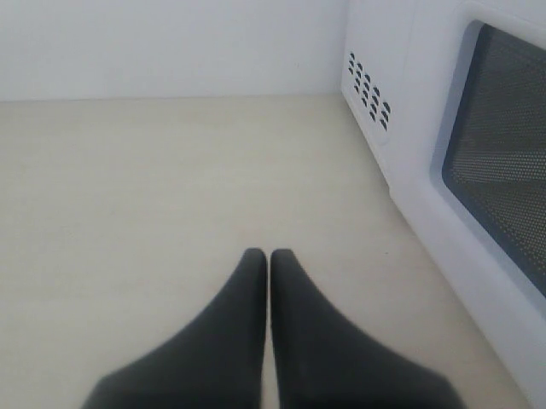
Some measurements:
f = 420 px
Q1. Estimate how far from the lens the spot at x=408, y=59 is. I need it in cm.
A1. ~39 cm

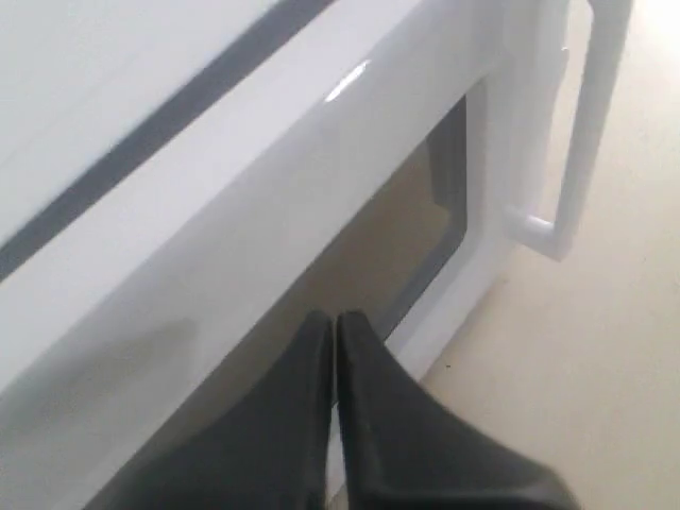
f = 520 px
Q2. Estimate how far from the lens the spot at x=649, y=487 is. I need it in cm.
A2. ~29 cm

